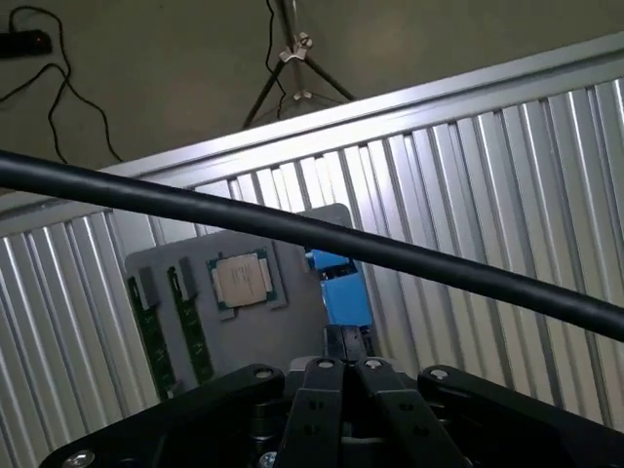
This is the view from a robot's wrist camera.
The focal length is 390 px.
<question>How far does the stand near (292, 49) lie from the point of view of this shot?</question>
<answer>Close to 79.3 cm.</answer>
<question>Give me the direct distance from pixel (306, 399) to the stand near (292, 49).</question>
<answer>The distance is about 82.6 cm.</answer>
<question>pixel (60, 332) or pixel (235, 93) nearer to camera</question>
<answer>I'd say pixel (60, 332).</answer>
<question>Is pixel (533, 77) out past 50 cm from the camera? Write 1 for yes and 0 for no.</question>
<answer>0</answer>
<question>How far away does pixel (306, 399) sit from the point where this was shot?</question>
<answer>Somewhere near 8.9 cm.</answer>
<question>Give me the range from the camera to pixel (337, 214).</question>
<answer>I'd estimate 33.6 cm.</answer>
